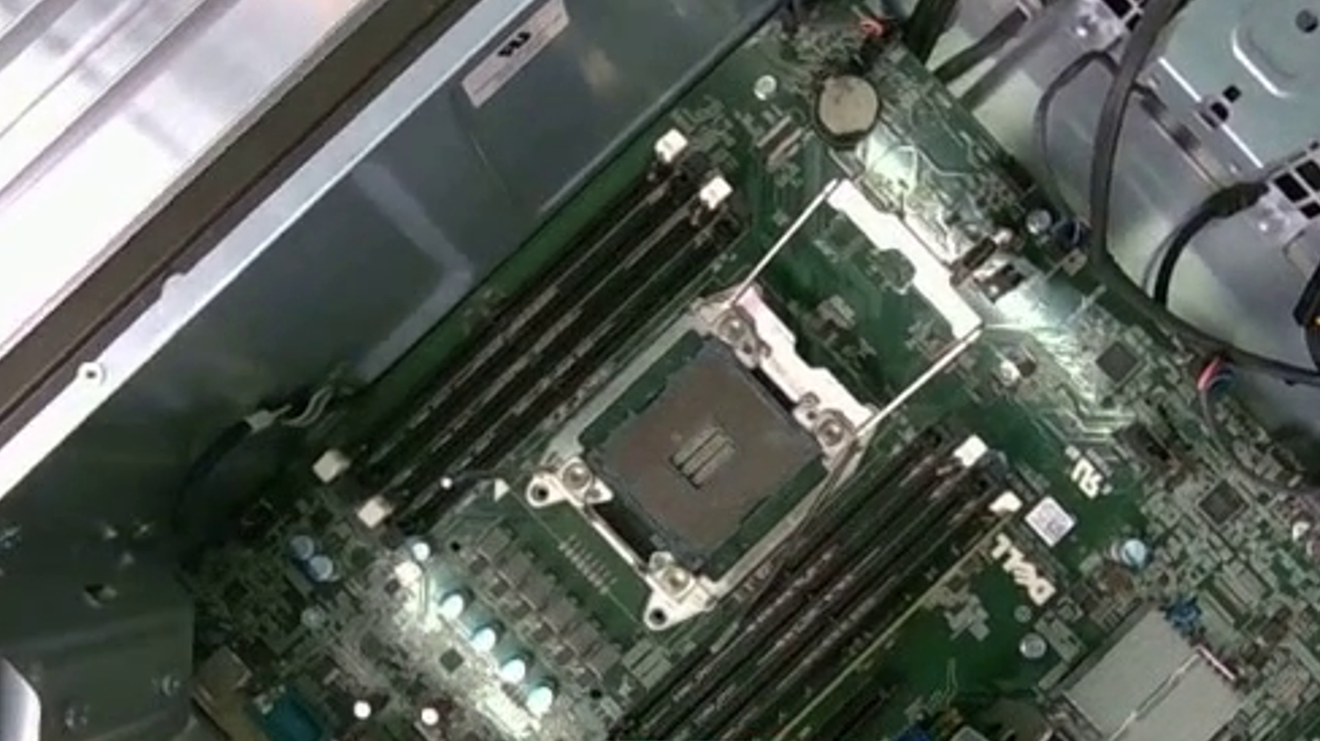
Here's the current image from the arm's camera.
the chip at (710, 450) span across ... 5.9 cm
